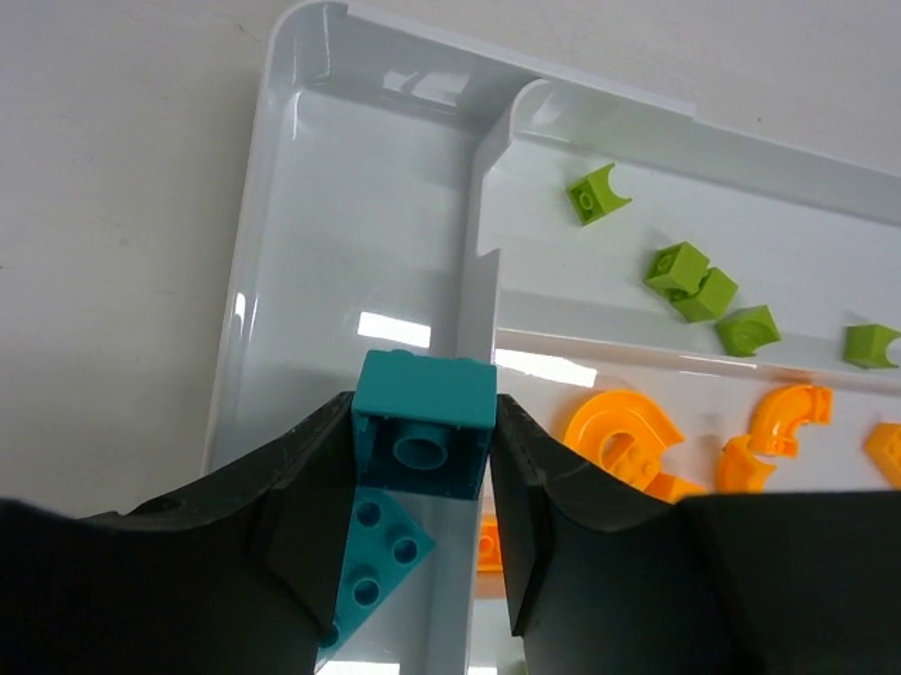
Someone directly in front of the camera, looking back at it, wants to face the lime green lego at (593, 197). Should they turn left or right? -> left
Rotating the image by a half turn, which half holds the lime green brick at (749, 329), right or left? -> left
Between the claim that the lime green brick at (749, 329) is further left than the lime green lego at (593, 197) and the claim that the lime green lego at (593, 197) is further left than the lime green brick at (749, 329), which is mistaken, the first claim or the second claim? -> the first claim
